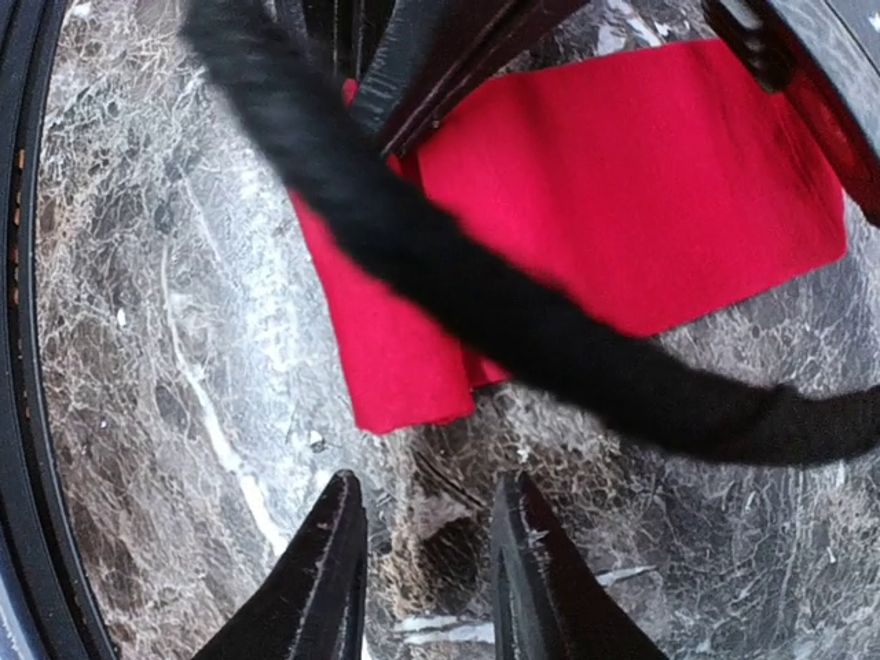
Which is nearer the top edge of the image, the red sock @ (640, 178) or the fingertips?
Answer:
The red sock @ (640, 178).
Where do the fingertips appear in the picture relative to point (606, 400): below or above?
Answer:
Below.
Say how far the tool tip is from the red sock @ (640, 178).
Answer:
9.5 cm.
